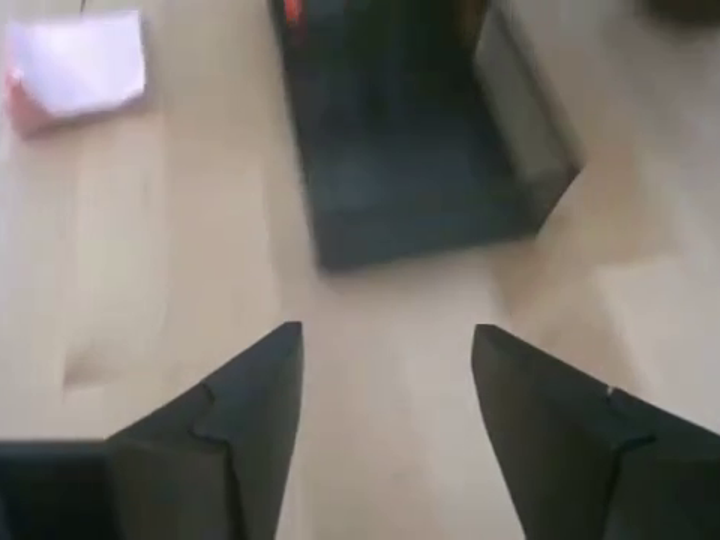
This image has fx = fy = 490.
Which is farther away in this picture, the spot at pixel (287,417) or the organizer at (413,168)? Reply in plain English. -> The organizer at (413,168) is farther.
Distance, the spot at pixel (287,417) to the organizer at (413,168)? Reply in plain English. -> Best guess: 174 millimeters.
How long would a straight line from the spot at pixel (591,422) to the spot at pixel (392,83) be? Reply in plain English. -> Roughly 230 millimeters.
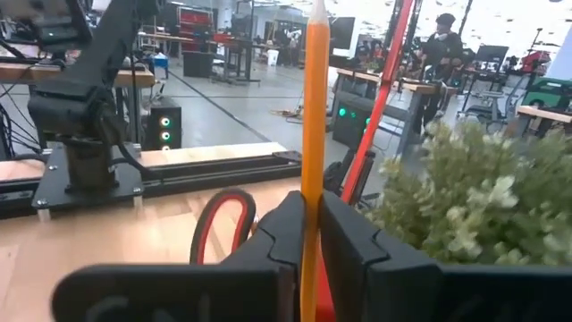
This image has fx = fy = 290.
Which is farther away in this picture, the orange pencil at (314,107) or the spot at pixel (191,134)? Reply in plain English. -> The spot at pixel (191,134) is farther.
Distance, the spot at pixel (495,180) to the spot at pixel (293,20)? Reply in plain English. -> Best guess: 5094 millimeters.
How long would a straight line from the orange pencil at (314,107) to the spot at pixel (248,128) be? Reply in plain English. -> Roughly 3355 millimeters.
